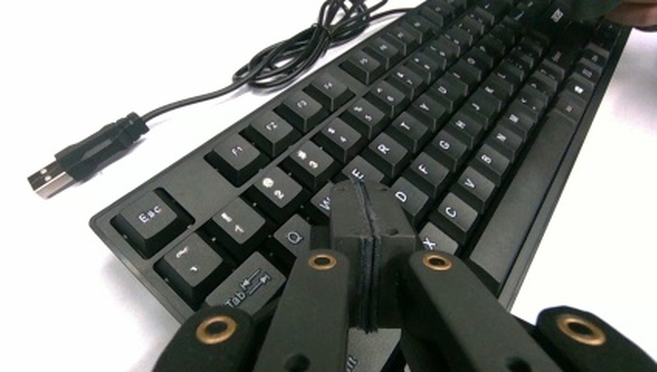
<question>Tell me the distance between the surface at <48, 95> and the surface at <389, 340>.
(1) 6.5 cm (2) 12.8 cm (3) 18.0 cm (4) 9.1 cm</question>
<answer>3</answer>
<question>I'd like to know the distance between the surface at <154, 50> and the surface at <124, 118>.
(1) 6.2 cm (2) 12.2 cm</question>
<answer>1</answer>
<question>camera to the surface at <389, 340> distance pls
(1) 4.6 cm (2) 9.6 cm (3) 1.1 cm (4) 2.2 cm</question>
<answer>2</answer>
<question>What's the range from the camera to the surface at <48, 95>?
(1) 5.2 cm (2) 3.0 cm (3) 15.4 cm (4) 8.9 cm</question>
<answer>3</answer>
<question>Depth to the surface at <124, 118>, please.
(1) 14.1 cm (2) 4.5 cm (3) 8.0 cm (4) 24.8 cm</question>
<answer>1</answer>
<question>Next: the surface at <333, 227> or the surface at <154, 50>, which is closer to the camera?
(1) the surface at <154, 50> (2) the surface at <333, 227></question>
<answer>2</answer>
